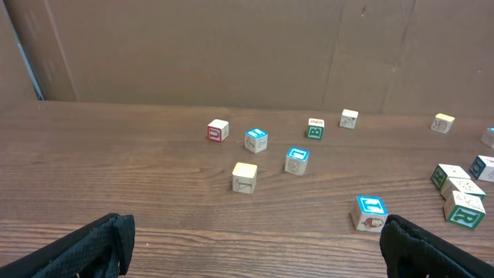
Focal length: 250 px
The horizontal direction the leaf-marked pale cube at [464, 208] must move in the image to reach the white cube at [256, 135] is left.
From the camera's view, relative to the white cube at [256, 135], the blue-faced cube at [369, 211] is on the right.
Looking at the image, the blue-faced cube at [369, 211] is positioned relative to the white cube at [256, 135] in this vertical direction: down.
the blue-faced cube at [369, 211] is the destination; in depth from the camera, the white cube at [256, 135] goes closer
In image terms, the vertical direction the leaf-marked pale cube at [464, 208] must move to reach the white cube at [256, 135] is up.
